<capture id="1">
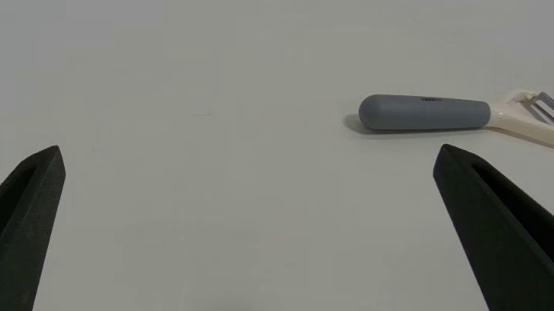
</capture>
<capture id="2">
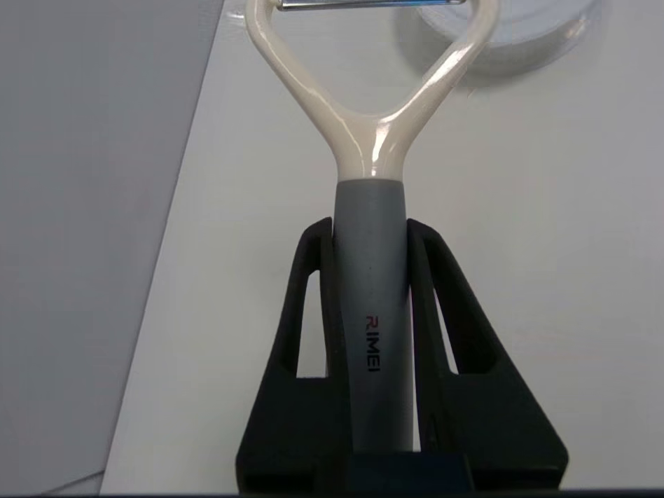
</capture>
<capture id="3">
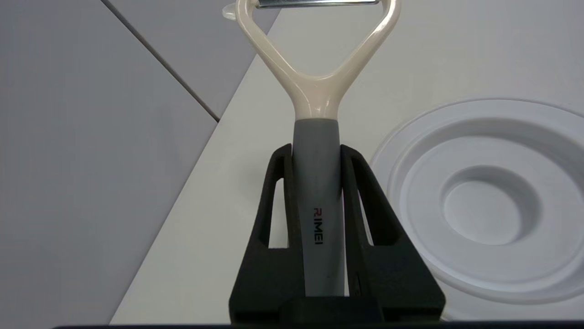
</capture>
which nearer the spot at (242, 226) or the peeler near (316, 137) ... The peeler near (316, 137)
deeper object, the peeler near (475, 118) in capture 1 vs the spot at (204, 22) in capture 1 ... The spot at (204, 22) in capture 1
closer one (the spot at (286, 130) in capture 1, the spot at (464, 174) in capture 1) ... The spot at (464, 174) in capture 1
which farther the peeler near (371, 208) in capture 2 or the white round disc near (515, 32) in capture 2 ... The white round disc
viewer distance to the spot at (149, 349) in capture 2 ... 329 mm
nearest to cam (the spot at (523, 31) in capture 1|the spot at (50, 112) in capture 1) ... The spot at (50, 112) in capture 1
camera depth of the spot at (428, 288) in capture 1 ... 242 mm
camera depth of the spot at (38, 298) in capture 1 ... 214 mm
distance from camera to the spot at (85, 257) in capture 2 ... 283 mm
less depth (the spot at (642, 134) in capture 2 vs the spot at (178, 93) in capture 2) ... The spot at (642, 134) in capture 2
